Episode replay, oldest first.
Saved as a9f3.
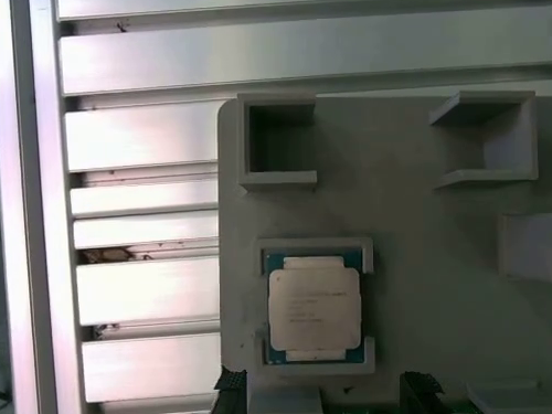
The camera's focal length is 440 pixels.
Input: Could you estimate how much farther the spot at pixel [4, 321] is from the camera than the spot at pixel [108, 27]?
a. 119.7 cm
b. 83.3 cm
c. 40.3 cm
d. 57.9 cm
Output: b
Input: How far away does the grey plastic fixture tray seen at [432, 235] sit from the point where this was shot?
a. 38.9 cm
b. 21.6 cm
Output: b
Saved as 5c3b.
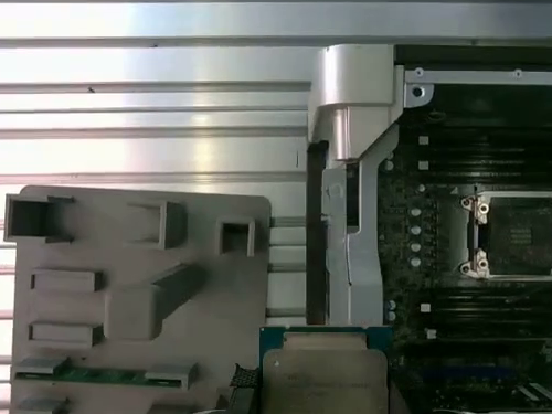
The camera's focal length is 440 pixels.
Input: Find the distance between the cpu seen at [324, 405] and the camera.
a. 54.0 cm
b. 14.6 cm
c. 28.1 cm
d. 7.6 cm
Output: b
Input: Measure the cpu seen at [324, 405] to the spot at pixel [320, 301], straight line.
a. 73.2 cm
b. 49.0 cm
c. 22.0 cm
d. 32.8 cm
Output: c
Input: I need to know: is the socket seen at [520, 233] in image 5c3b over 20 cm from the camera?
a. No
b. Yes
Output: b
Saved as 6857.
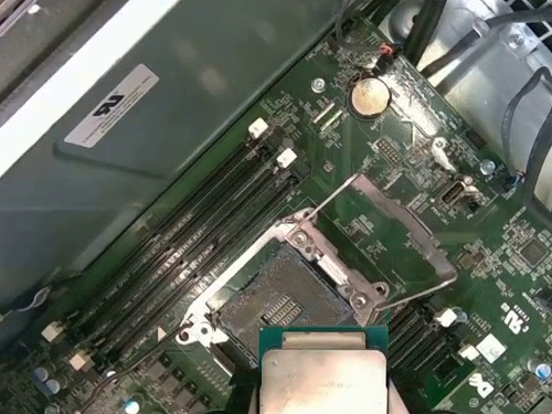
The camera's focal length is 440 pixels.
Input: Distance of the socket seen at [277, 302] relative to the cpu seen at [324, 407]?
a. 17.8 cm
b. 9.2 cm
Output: b
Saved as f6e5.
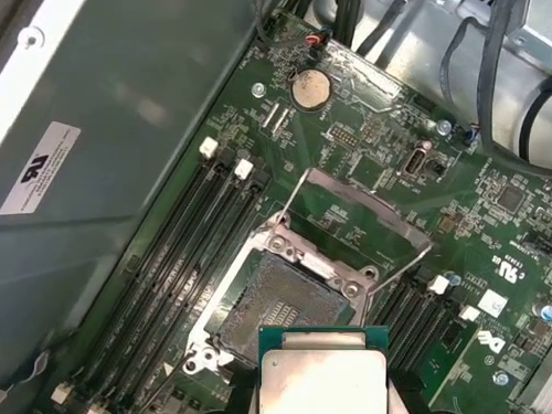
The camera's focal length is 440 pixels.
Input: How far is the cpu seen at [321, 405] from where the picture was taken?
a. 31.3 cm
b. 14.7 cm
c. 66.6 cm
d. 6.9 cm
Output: b
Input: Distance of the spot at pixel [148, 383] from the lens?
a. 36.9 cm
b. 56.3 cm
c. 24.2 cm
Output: c
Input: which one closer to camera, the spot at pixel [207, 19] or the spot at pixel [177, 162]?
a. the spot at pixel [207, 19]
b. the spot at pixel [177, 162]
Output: a
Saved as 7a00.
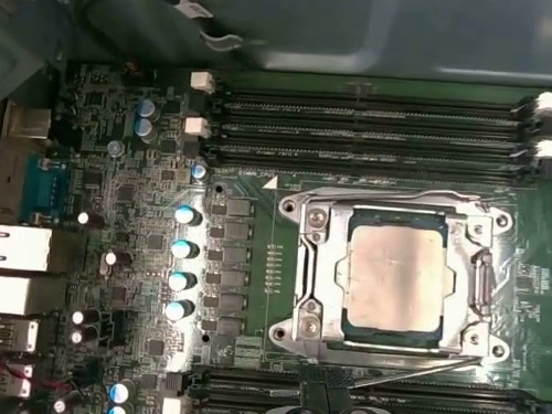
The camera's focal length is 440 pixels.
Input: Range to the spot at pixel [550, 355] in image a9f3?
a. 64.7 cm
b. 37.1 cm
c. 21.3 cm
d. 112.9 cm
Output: c
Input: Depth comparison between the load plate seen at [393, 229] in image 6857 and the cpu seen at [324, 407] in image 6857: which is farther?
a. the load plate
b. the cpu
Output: a
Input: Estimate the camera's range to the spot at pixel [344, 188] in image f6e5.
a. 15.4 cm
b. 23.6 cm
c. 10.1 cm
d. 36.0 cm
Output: b
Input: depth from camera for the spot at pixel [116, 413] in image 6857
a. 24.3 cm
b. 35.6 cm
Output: a
